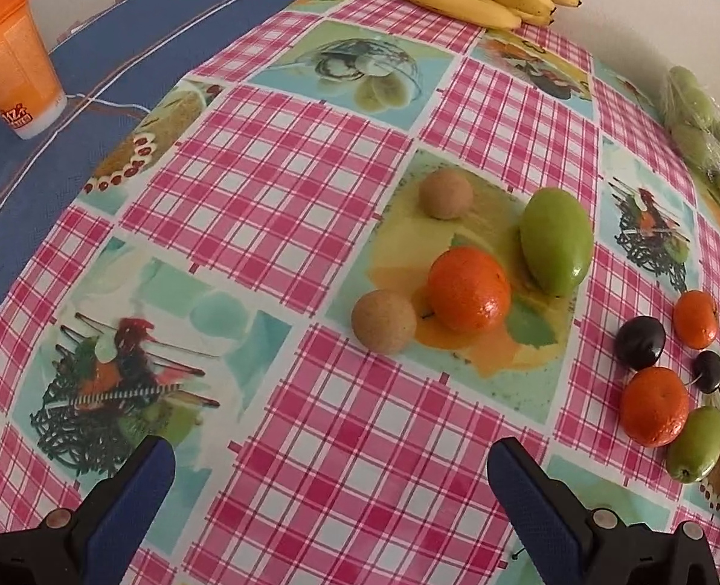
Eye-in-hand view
> Distance from camera to the spot at x=144, y=145: does it exceed 31cm?
no
> is the spot at x=270, y=352 further away than 8.6cm from cam
yes
> What is the depth value of the spot at x=228, y=442 (centimetres)?
Around 13.3cm.
> Can you estimate how far the spot at x=222, y=279 is from the spot at x=228, y=442 (centimetres)?
Roughly 7.3cm.
> I'd like to know the distance between the spot at x=377, y=578 and the spot at x=270, y=352. Measure in centimetres.
About 10.6cm apart.
> How far away does the spot at x=359, y=98 sit from the point where this was shot (centimetres)?
Its depth is about 21.7cm.
> Which is farther out, the spot at x=222, y=279 or the spot at x=377, y=578?
Farther: the spot at x=222, y=279
> In this photo, does the spot at x=421, y=474 lie less than 20cm from the point the shot was taken from?
yes
